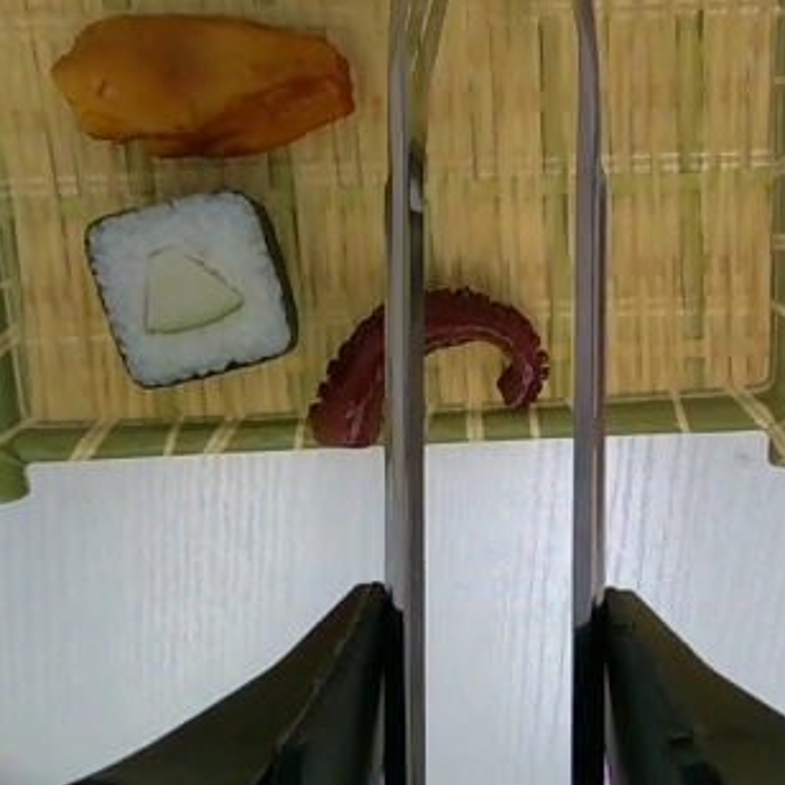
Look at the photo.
Could you tell me the width of the sushi roll? [inches]
Answer: 1.6
Checking: how far is the sushi roll from my camera right now? [inches]
Answer: 9.0
